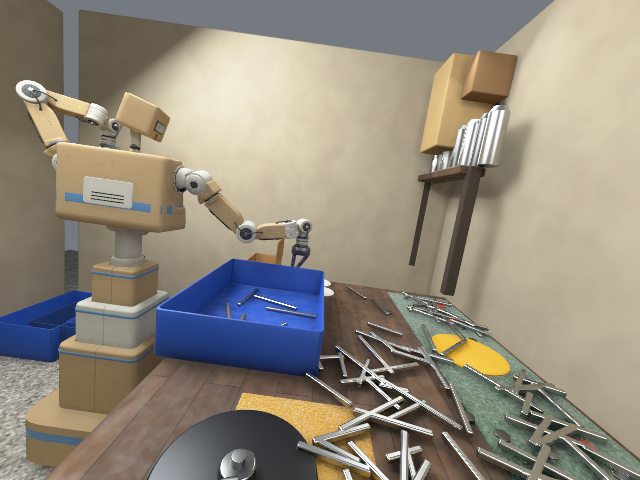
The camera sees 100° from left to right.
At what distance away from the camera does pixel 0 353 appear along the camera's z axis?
1.64 metres

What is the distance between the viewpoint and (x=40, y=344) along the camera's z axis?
5.324ft

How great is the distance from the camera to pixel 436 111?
6.000 ft

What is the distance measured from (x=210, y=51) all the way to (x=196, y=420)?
2408 millimetres

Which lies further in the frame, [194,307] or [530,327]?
[530,327]

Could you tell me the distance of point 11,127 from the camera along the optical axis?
1.85 m

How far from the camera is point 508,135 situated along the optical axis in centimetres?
155.5

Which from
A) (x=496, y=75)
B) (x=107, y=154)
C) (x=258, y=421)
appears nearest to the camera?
(x=258, y=421)

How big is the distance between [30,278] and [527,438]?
3140mm

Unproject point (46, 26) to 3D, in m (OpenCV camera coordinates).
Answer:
(-2.011, -1.570, 1.983)

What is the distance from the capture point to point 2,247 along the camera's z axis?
1902mm

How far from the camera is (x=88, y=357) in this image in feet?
3.58

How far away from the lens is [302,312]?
113.1cm

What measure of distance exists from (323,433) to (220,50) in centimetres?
248.2

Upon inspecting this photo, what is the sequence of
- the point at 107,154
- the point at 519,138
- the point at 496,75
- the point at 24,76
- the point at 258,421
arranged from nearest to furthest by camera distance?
the point at 258,421 → the point at 107,154 → the point at 519,138 → the point at 496,75 → the point at 24,76

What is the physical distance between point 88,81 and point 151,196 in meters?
1.89

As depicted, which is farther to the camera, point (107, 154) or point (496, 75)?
point (496, 75)

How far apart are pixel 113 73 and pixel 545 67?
2848mm

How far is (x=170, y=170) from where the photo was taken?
1082 mm

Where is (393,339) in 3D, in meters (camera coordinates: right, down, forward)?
(0.281, 0.380, 1.030)

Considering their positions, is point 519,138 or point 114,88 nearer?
point 519,138

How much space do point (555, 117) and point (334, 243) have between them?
151.8cm

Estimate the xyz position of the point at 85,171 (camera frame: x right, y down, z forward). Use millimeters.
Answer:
(-895, -262, 1030)
